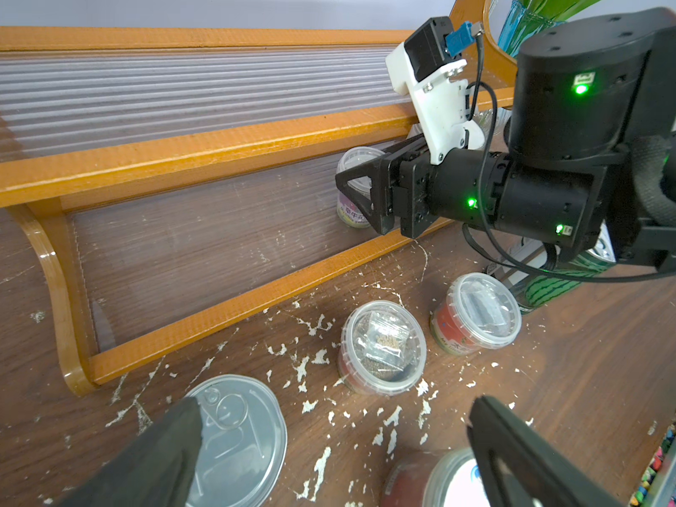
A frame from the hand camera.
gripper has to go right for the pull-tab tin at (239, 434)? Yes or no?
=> no
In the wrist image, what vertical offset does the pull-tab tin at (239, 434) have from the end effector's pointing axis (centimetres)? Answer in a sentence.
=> Aligning the fingers with the pull-tab tin at (239, 434), as seen in the wrist camera, takes a vertical move of 9.0cm down.
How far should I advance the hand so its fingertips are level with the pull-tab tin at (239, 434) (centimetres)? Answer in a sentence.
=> The forward distance from the fingertips along the approach axis to the pull-tab tin at (239, 434) is 4.9cm.
